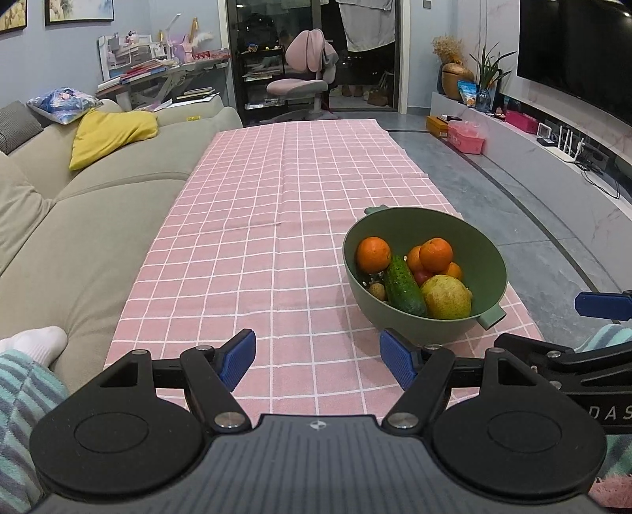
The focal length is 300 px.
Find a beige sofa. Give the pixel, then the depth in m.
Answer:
(78, 221), 0.571 m

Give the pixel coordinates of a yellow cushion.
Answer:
(114, 133)

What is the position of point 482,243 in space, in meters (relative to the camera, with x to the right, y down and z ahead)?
(0.212, -0.026, 0.335)

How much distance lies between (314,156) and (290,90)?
1567mm

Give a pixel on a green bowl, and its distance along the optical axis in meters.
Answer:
(490, 252), 0.322 meters

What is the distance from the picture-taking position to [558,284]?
34.12 inches

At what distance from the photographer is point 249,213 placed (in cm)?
53.5

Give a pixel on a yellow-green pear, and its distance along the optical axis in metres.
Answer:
(445,297), 0.290 metres

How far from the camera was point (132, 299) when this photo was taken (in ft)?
1.25

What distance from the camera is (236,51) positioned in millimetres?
2096

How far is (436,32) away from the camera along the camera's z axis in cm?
203.5

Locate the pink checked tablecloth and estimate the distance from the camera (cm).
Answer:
(276, 221), 51.0 cm

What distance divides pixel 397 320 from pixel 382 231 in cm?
15.4

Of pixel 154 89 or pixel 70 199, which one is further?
pixel 154 89

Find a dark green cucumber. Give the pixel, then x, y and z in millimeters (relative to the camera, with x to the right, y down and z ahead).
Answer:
(403, 286), at (89, 24, 298)

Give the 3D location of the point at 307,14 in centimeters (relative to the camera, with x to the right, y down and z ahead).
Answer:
(-9.0, -233.5, 201.6)

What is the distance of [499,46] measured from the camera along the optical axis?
4.790ft

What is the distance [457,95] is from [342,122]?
174.9cm

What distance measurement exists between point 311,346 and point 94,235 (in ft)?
1.82

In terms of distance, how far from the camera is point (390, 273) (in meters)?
0.35

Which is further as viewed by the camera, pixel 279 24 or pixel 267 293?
pixel 279 24

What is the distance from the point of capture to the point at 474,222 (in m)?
1.19
